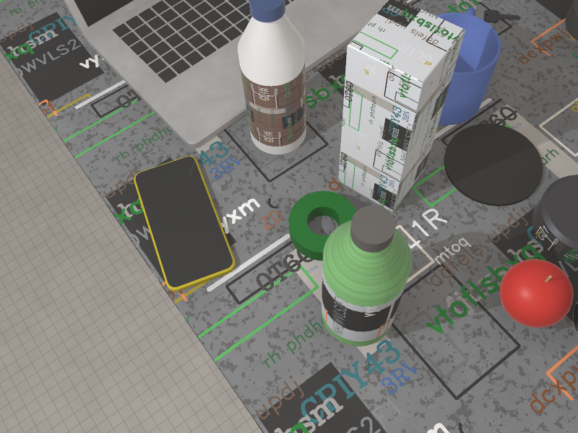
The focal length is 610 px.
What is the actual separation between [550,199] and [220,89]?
36.5cm

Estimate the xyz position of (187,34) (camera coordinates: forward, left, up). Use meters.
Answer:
(0.730, 0.121, 0.217)

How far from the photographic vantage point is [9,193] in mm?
1489

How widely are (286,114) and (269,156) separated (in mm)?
70

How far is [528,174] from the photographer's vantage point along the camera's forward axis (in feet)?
2.070

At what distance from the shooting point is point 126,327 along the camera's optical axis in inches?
51.83

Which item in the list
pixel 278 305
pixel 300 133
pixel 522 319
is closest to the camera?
pixel 522 319

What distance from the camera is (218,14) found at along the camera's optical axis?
2.440ft

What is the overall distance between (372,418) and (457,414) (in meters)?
0.073

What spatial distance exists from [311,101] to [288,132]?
0.266ft

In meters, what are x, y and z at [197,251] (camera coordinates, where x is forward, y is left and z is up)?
(0.598, 0.089, -0.034)

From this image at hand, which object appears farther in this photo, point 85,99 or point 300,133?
point 85,99

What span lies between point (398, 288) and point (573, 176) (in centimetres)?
25.7

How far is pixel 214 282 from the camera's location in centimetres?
59.1

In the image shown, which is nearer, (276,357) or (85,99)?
(276,357)

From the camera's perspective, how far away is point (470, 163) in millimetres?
640

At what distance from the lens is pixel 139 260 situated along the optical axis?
54.74 inches

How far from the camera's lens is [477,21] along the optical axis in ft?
2.078

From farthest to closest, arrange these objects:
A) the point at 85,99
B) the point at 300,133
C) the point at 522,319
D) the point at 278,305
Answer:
1. the point at 85,99
2. the point at 300,133
3. the point at 278,305
4. the point at 522,319

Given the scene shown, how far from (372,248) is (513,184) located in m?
0.276

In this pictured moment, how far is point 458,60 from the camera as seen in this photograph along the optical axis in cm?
69.0

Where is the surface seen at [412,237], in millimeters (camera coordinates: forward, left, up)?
(606, -122, -21)

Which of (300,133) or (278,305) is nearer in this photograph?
(278,305)
